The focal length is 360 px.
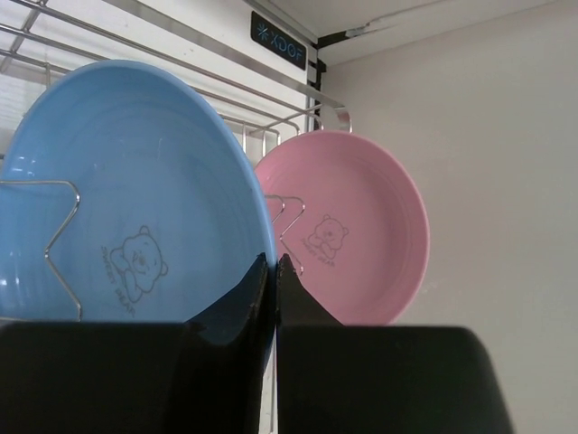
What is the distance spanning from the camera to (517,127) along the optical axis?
423 mm

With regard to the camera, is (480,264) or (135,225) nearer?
(135,225)

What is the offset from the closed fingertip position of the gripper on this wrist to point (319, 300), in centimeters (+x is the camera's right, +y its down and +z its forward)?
(3.6, 6.0, 20.0)

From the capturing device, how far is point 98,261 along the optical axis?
0.205 metres

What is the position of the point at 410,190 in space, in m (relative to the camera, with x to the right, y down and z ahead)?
(0.106, -0.028, 0.309)

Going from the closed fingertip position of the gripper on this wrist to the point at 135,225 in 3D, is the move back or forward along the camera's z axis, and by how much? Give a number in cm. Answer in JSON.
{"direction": "forward", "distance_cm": 4.5}

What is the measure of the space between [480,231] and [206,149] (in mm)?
403

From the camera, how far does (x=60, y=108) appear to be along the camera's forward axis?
7.35 inches

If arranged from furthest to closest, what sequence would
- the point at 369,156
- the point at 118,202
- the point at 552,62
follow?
the point at 552,62 → the point at 369,156 → the point at 118,202

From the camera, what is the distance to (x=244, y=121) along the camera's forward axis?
39.4 centimetres

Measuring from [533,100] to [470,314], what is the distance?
10.67 inches

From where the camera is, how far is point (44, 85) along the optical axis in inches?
9.57

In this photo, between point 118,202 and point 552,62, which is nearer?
point 118,202

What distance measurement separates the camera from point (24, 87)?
0.234 metres

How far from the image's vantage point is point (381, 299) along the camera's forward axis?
32.6 centimetres

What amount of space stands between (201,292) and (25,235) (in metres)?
0.123

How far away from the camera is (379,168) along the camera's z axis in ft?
1.047

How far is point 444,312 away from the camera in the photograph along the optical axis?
0.476 metres

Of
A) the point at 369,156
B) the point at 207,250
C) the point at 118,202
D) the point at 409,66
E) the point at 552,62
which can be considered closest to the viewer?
the point at 207,250

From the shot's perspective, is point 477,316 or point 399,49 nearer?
point 477,316

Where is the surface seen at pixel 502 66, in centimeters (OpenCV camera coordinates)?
(26.3, -19.2, 43.2)

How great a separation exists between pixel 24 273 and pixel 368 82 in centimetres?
50.0

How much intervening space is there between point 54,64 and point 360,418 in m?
0.306

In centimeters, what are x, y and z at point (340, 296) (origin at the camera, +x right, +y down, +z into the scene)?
(5.0, 7.2, 34.8)

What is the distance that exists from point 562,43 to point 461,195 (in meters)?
0.198

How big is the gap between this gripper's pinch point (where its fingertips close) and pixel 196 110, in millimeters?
77

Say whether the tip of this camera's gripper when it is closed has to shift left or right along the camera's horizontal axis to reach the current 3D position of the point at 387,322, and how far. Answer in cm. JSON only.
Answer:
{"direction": "right", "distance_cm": 9.3}
